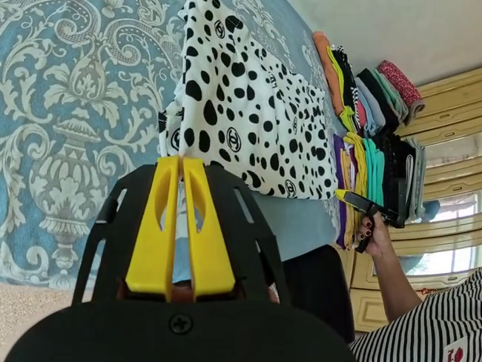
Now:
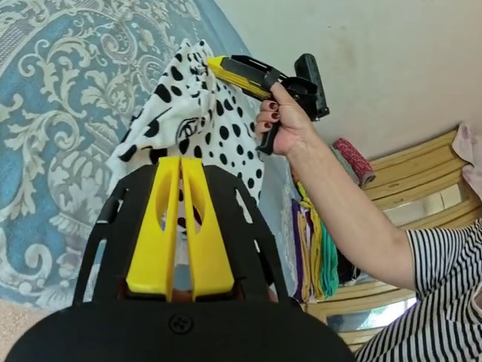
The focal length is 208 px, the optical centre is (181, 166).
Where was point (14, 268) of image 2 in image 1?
[21, 268]
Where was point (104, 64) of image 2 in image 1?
[63, 54]
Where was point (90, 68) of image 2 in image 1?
[48, 66]
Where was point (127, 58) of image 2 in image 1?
[90, 34]
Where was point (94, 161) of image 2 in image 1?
[69, 160]
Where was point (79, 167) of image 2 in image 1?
[56, 170]
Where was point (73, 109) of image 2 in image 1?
[38, 117]
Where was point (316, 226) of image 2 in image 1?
[360, 165]
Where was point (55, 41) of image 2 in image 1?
[6, 56]
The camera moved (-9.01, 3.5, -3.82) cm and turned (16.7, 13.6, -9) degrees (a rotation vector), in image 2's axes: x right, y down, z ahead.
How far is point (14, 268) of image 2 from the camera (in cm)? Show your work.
In image 1: (21, 268)
Lens distortion: too large to triangulate
Depth by eye ≈ 13.1 cm
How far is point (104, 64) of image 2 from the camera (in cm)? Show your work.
In image 1: (63, 54)
Lens distortion: too large to triangulate
Depth by eye ≈ 28.0 cm
